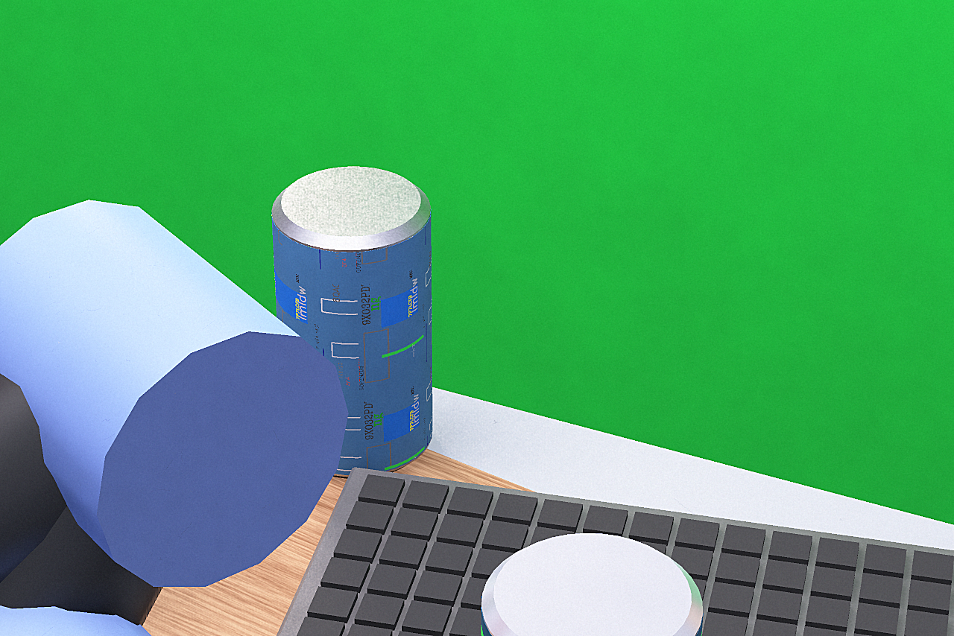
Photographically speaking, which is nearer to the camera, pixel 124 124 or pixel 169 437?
pixel 169 437

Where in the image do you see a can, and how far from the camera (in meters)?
(363,302), 0.986 meters

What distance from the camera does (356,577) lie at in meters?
0.956

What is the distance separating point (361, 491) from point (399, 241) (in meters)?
0.108

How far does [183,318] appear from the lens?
617 mm

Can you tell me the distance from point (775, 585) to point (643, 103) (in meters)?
0.424

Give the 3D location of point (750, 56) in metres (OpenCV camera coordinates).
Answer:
(0.144, -0.138, 1.270)

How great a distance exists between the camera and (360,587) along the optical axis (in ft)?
3.125

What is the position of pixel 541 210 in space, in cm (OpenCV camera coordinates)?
(3.7, -6.2, 137.7)

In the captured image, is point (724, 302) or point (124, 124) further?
point (124, 124)

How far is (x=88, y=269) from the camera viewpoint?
638mm

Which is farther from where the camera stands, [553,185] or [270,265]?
[270,265]

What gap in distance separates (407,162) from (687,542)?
1.571 feet

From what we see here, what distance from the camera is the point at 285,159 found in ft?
4.718

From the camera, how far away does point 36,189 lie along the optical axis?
5.043 ft

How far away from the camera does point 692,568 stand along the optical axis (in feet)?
3.155

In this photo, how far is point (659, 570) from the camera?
2.668 feet

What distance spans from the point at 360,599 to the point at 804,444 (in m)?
0.493
